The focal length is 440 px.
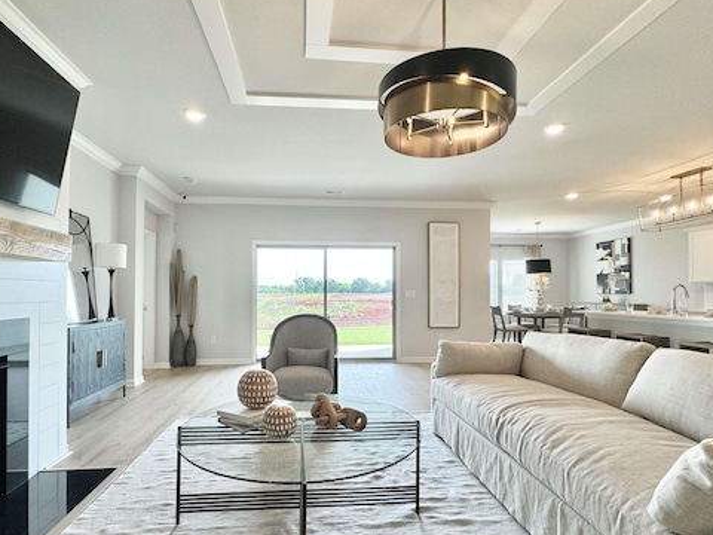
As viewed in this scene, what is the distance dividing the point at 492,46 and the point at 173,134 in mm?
2816

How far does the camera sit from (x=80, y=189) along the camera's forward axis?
4135 mm

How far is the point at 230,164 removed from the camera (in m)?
5.01

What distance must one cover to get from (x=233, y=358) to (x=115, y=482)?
4.25 meters

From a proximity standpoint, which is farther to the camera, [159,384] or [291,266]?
[291,266]

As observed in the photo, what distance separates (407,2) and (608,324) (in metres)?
5.73

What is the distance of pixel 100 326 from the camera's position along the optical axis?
3745 millimetres

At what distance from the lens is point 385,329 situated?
7.21 meters

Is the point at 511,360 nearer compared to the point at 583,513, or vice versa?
the point at 583,513

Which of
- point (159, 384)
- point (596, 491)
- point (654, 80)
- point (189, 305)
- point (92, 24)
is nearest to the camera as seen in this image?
point (596, 491)

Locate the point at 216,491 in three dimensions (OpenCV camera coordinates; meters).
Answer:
(-0.75, 1.20, 2.25)

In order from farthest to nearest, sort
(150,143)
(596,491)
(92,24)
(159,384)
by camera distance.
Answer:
1. (159,384)
2. (150,143)
3. (92,24)
4. (596,491)

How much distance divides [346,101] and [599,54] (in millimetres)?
1677

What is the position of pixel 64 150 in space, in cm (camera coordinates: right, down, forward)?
(-180, -72, 264)

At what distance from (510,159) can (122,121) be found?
12.9 feet

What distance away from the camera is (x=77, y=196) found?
408cm

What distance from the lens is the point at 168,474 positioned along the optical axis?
8.11 ft

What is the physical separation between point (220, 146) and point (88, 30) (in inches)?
77.4

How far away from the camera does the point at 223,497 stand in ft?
7.09

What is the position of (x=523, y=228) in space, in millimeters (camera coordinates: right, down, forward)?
(3707, -860, 10108)

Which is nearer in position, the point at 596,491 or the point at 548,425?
the point at 596,491

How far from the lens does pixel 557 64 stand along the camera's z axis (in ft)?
9.93

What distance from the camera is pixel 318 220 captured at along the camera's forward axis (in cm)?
699
